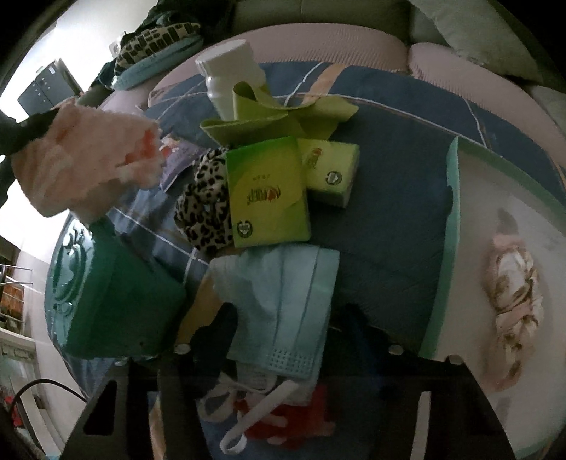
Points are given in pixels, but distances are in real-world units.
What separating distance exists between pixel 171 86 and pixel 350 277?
27.25 inches

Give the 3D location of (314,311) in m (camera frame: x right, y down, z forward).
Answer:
(0.014, 0.031, 0.104)

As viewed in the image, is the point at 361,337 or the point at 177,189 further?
the point at 177,189

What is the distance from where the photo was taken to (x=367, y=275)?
0.125 metres

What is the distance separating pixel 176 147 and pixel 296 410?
0.820ft

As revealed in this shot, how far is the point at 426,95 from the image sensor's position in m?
0.182

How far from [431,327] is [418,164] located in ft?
0.415

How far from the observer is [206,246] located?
148 millimetres

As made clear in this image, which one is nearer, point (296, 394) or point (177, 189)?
point (296, 394)

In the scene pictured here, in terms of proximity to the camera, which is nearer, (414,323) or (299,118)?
(414,323)

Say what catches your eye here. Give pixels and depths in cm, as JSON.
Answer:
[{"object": "green strap", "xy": [268, 113], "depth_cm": 14.2}, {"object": "green tissue pack", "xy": [265, 191], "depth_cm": 12.1}]

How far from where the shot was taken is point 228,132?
0.477 ft

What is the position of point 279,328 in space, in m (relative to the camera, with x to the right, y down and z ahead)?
(-0.004, 0.040, 0.105)

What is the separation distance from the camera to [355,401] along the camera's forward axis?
0.097 meters

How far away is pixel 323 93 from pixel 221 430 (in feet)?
1.060

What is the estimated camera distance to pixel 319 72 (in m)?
0.228

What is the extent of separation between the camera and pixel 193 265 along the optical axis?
0.151 meters

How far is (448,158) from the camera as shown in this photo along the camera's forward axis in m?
0.128
